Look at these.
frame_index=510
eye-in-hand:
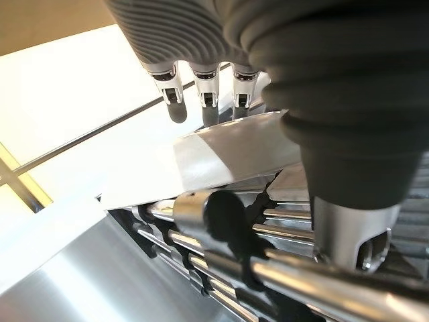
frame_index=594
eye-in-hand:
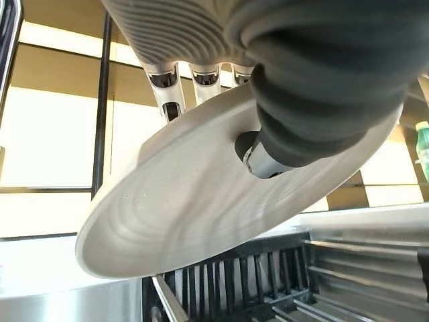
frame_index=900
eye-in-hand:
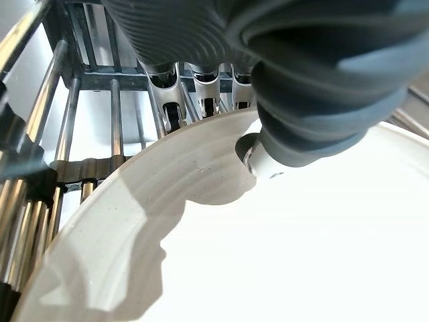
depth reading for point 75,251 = 9.2 centimeters
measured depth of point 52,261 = 8.4 centimeters
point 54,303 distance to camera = 8.2 centimeters
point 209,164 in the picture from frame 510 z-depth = 11.8 centimeters
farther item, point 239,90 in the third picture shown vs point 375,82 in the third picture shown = point 239,90 in the third picture shown
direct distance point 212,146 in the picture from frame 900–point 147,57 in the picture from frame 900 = 5.7 centimeters
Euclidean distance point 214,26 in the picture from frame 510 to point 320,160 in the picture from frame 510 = 5.6 centimeters
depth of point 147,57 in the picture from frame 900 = 8.6 centimeters
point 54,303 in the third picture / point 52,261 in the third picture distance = 1.6 centimeters
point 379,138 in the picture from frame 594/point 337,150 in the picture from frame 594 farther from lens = point 379,138 in the picture from frame 594
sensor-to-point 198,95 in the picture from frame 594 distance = 13.4 centimeters
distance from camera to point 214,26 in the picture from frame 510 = 7.1 centimeters
